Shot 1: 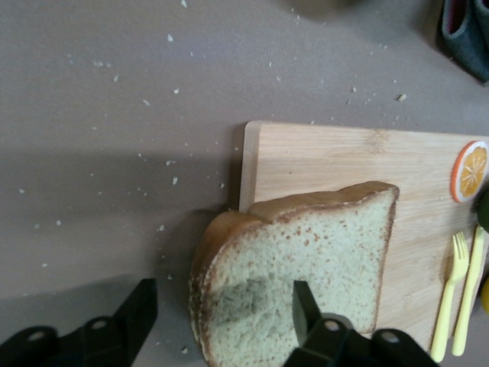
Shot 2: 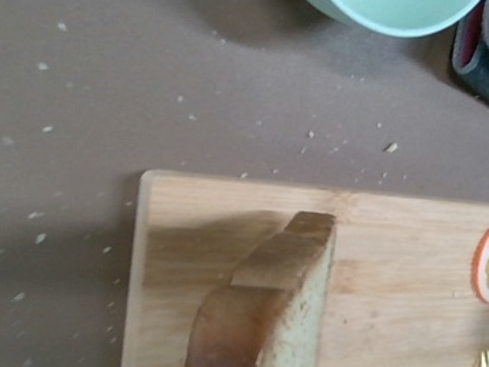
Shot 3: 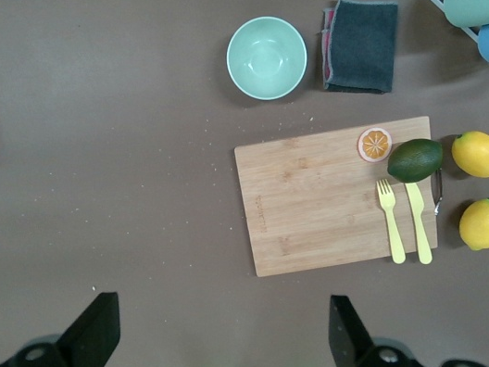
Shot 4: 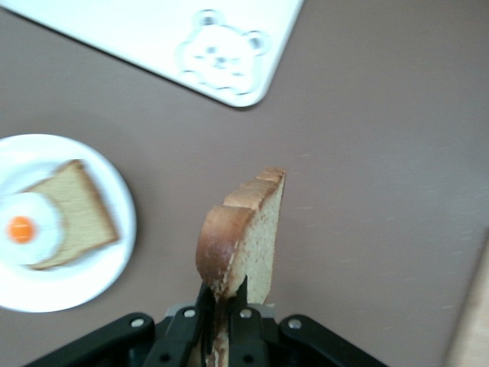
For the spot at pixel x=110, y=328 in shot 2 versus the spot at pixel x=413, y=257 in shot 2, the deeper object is the spot at pixel x=413, y=257 in shot 2.
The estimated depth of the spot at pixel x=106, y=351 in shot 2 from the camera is 0.25 m.
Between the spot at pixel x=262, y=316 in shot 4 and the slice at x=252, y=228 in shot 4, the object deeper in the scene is the slice at x=252, y=228 in shot 4.
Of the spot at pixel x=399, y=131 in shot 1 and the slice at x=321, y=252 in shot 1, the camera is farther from the spot at pixel x=399, y=131 in shot 1.
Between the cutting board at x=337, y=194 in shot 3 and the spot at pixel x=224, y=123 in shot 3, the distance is 0.23 m.
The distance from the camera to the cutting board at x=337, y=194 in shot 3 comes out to 0.61 m.
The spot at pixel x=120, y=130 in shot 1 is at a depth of 0.14 m.
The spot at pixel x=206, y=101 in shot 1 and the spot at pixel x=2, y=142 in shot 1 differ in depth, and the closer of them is the spot at pixel x=2, y=142 in shot 1.
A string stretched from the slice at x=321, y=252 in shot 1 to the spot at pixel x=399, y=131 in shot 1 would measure 0.11 m.
